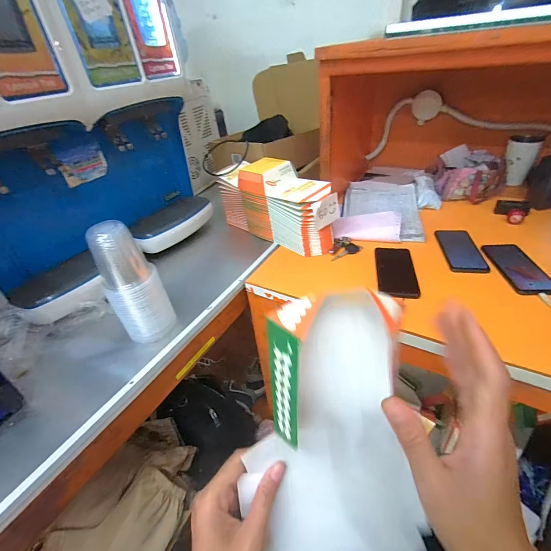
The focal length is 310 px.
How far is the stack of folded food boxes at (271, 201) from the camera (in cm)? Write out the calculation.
Opposite edges: (218, 181), (332, 230)
True span ~ 31.8 cm
Span in pixels = sqrt((332 - 218)**2 + (230 - 181)**2) = 124 px
Depth = focal length * true span / span in pixels = 310 * 31.8 / 124 = 79.5 cm
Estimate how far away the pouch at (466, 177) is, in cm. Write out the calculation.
Opposite edges: (428, 171), (505, 171)
True span ~ 22.7 cm
Span in pixels = 505 - 428 = 77 px
Depth = focal length * true span / span in pixels = 310 * 22.7 / 77 = 91.4 cm
